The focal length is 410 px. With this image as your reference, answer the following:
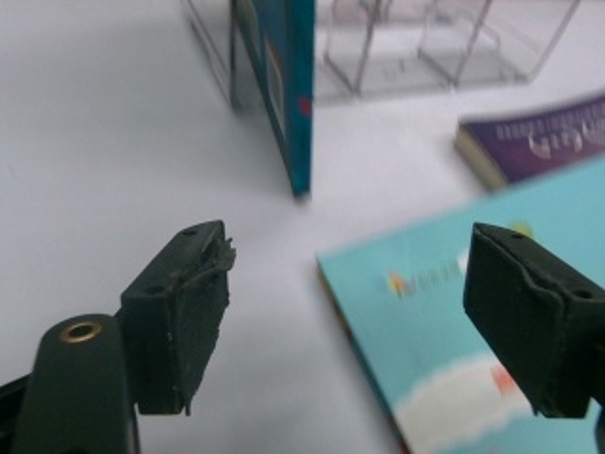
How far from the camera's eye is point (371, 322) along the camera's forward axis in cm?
14.4

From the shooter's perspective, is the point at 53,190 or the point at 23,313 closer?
the point at 23,313

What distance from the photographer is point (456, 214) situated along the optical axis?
169mm

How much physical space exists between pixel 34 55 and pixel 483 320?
281mm

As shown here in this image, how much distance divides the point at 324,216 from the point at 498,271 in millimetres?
110

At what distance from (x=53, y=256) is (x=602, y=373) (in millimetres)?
170

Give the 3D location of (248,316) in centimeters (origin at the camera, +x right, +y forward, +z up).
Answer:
(-2.0, 15.1, -3.3)

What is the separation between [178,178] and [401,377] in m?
0.13

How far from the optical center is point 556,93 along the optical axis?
0.30 meters

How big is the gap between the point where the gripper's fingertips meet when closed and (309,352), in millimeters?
49

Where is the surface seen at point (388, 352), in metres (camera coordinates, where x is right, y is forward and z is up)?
(0.029, 0.137, -0.042)

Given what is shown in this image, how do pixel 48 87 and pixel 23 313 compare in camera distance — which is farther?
pixel 48 87

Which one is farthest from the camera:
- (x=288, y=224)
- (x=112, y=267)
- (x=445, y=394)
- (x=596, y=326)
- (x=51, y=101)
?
(x=51, y=101)

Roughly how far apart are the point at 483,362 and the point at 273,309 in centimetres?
7.4

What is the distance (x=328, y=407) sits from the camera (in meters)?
0.13

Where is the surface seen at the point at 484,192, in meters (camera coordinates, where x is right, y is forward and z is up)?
(0.097, 0.217, 0.019)

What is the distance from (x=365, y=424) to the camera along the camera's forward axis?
13.1cm

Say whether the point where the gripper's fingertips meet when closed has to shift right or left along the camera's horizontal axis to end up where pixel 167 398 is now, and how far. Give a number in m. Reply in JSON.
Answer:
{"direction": "left", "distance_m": 0.034}

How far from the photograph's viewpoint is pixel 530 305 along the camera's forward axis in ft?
0.24

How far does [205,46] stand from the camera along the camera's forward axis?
0.28m

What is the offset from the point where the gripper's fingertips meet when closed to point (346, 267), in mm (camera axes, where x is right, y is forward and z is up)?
(6, 44, -8)

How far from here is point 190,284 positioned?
0.07 metres

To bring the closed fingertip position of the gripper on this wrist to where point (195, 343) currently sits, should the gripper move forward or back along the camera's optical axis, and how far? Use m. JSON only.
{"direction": "back", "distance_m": 0.038}

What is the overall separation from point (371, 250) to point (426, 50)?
0.22m

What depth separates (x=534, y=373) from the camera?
7.3cm

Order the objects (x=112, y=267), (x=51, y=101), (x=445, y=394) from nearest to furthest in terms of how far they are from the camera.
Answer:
1. (x=445, y=394)
2. (x=112, y=267)
3. (x=51, y=101)

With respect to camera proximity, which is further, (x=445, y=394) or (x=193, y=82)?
(x=193, y=82)
